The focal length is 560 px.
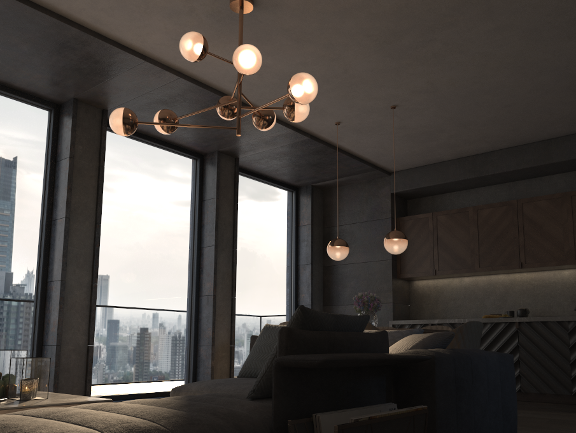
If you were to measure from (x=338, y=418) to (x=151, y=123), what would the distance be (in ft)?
8.43

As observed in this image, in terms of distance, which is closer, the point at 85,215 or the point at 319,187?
the point at 85,215

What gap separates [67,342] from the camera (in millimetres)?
5261

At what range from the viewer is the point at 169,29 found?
4555 mm

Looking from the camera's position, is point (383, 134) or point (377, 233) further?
point (377, 233)

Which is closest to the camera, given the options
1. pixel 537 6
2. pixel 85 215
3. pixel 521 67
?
pixel 537 6

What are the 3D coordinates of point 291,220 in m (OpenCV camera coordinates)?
(0.06, 0.06, 8.53)

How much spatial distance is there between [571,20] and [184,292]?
15.7ft

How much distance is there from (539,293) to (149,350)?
4.76 meters

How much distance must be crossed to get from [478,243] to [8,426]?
6369 mm

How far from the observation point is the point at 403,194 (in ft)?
26.5

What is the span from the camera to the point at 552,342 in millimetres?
6154

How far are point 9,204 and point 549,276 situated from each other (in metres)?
6.08

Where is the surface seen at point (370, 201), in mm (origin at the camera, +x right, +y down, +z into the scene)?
(1203, -209, 8182)

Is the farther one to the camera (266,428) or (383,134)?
(383,134)

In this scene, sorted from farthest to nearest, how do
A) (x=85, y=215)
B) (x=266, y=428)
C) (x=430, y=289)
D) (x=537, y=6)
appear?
(x=430, y=289) > (x=85, y=215) > (x=537, y=6) > (x=266, y=428)

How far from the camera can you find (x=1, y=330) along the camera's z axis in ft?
16.7

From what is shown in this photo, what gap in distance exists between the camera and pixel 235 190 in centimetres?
726

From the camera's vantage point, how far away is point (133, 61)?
16.3 feet

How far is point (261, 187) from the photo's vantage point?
26.6ft

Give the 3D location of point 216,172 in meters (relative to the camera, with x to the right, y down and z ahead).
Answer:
(-0.88, -0.54, 7.05)

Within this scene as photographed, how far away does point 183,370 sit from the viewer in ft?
21.5

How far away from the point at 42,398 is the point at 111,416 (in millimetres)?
1419
